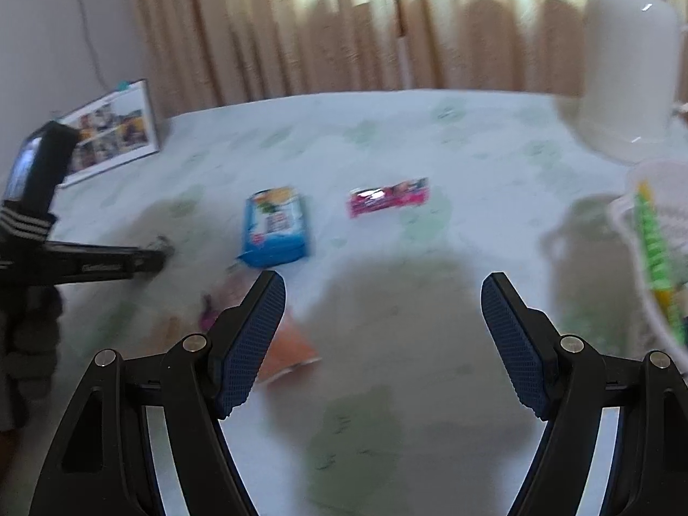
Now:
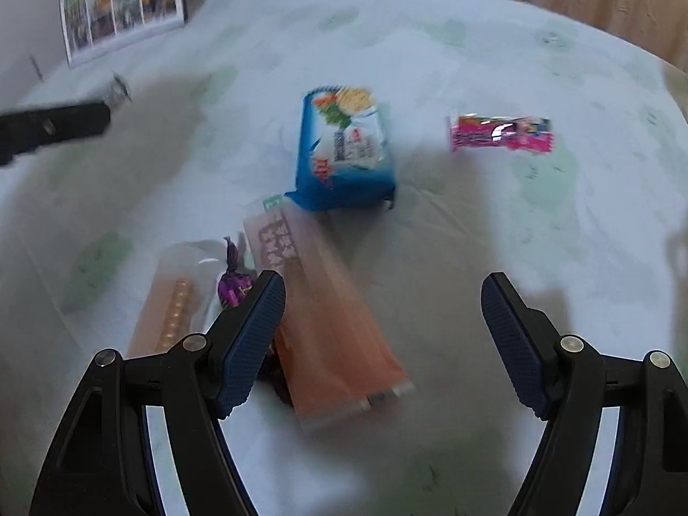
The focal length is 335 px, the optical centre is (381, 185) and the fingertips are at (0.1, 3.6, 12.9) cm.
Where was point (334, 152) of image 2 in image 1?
[265, 228]
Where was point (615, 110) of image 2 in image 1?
[499, 154]
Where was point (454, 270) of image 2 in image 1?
[351, 290]
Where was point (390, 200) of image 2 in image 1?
[307, 255]
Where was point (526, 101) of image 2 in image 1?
[417, 169]
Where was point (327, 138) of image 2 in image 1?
[261, 221]
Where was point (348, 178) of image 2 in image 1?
[274, 242]
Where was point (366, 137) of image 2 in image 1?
[287, 217]
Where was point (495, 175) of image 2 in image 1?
[384, 226]
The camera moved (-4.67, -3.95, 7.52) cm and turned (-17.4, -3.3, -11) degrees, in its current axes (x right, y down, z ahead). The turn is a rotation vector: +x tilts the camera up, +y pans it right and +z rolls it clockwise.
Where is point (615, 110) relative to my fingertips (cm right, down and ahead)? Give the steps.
In image 1: (499, 154)
Lens distortion: too large to triangulate
Depth by eye ~ 23.1 cm
Right of the camera ~ 20.1 cm
Down from the camera ~ -6.5 cm
From the fingertips = (right, down, depth) - fingertips = (20.1, -6.5, 23.1) - (0.1, 3.6, 12.9) = (20.0, -10.1, 10.2) cm
Would closing now pinch that exact spot? no
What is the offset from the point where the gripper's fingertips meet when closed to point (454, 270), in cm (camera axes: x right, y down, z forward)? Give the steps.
In image 1: (351, 290)
Lens distortion: small
With the camera's turn undone = (351, 290) rotated by (17.4, 3.3, 11) degrees = (362, 180)
Shift in x = 362 - 454 = -92 px
Pixels from centre = 362 - 381 = -19 px
Depth = (focal length * move right - pixels from centre * move ahead) / shift = (335 * (-4.67) - (-19) * 7.52) / (-92) = (-1564.45 - (-142.88)) / (-92) = -1421.57 / (-92) = 15.5 cm
Right of the camera ~ 3.5 cm
Down from the camera ~ 4.0 cm
From the fingertips = (right, down, depth) - fingertips = (3.5, 4.0, 15.5) - (0.1, 3.6, 12.9) = (3.4, 0.4, 2.6) cm
Would closing now pinch that exact spot? no
